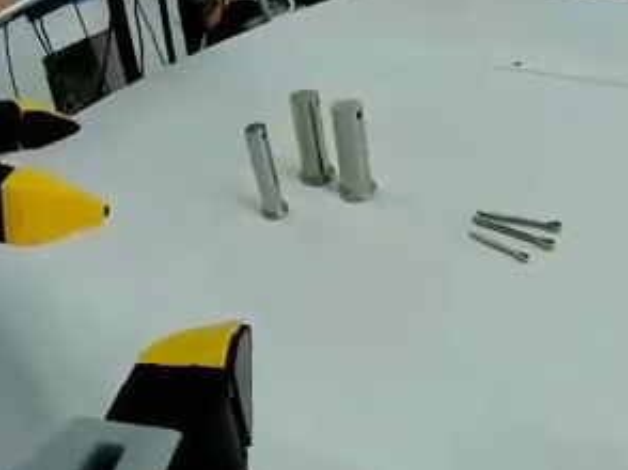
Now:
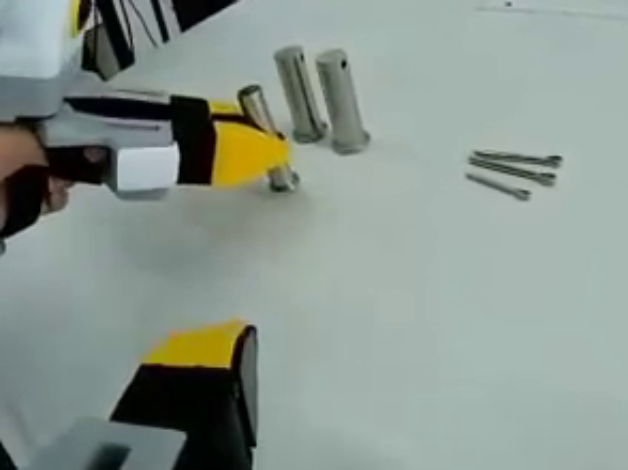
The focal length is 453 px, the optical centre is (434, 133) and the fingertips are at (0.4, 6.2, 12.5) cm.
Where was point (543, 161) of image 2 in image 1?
[544, 225]
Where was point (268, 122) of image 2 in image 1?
[268, 160]
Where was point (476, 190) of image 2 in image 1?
[478, 249]
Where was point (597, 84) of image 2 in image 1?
[598, 151]
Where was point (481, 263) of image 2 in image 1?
[480, 320]
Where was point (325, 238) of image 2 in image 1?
[327, 279]
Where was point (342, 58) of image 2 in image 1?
[358, 109]
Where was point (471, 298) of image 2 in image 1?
[468, 352]
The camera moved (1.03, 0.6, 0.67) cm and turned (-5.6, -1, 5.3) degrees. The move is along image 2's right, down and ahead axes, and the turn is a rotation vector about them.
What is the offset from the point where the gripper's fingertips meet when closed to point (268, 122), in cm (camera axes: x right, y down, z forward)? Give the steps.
Same point in image 1: (268, 160)
Lens distortion: too large to triangulate
Estimated depth ≈ 23.9 cm
Right of the camera ≈ -9.2 cm
Down from the camera ≈ -0.6 cm
From the fingertips = (right, down, depth) − fingertips = (-9.2, -0.6, 23.9) − (0.4, 6.2, 12.5) = (-9.6, -6.8, 11.4) cm
Between the fingers? no
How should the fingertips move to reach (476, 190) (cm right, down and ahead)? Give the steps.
Same point in image 1: (478, 249)
Lens distortion: too large to triangulate
Estimated depth ≈ 24.5 cm
Right of the camera = (x − centre x) × depth ÷ focal length = (476 − 434) × 24.5 ÷ 453 = 2.3 cm
Down from the camera = (y − centre y) × depth ÷ focal length = (190 − 133) × 24.5 ÷ 453 = 3.1 cm
From the fingertips = (right, down, depth) − fingertips = (2.3, 3.1, 24.5) − (0.4, 6.2, 12.5) = (1.9, -3.1, 12.0) cm
Between the fingers? no
